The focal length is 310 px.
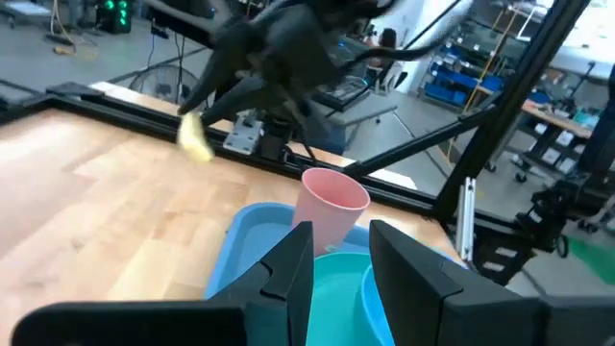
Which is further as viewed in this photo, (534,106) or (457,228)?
(534,106)

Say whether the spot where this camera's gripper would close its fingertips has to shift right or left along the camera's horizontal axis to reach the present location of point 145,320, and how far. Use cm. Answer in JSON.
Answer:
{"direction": "left", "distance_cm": 2.9}

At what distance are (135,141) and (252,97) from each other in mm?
336

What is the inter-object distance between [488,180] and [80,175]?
4581 millimetres

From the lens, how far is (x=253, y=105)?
0.883 feet

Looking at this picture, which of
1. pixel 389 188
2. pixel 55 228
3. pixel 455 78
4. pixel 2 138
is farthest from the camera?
pixel 455 78

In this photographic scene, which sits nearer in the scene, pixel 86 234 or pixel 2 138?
pixel 86 234

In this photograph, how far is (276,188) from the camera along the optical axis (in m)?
0.527

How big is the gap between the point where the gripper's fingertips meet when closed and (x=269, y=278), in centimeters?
4.7

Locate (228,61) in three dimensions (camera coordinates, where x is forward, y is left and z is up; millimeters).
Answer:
(245, 65, 91)

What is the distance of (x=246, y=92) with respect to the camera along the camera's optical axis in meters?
0.265

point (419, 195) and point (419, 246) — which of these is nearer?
point (419, 246)

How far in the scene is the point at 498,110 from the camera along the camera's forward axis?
1.732ft

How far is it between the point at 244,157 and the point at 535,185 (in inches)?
211.35

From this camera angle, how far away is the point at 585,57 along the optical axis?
4305 millimetres

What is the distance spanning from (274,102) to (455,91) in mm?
5737

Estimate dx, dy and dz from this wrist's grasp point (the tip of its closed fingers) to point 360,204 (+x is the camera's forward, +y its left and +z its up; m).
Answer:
(0.250, -0.048, -0.013)

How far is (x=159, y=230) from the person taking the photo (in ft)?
1.184

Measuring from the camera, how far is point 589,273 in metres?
2.730

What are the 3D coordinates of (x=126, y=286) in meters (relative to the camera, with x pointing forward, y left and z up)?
(0.286, 0.170, -0.103)

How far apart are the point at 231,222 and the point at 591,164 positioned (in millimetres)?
713

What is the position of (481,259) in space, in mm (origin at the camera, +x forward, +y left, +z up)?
(665, -369, -180)

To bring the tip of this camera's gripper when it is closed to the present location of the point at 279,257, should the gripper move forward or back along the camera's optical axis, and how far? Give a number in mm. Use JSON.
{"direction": "back", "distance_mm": 32}

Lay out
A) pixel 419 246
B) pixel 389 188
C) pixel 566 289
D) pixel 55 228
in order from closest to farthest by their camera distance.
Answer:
pixel 419 246
pixel 55 228
pixel 389 188
pixel 566 289

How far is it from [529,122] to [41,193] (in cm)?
550.6

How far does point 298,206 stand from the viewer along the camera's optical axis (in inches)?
13.93

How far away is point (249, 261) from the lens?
0.362 m
